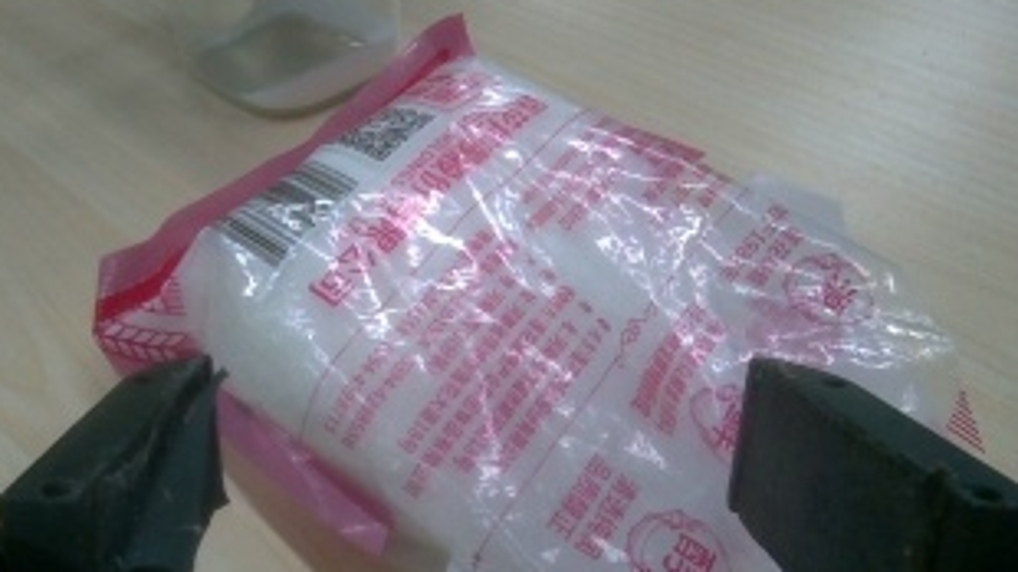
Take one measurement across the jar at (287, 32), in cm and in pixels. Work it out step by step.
True size ≈ 8.1 cm
Edge pixels: (175, 32), (395, 32)
Size in the image = 395 − 175 = 220 px
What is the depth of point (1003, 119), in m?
0.26
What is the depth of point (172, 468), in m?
0.08
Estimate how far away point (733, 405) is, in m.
0.15
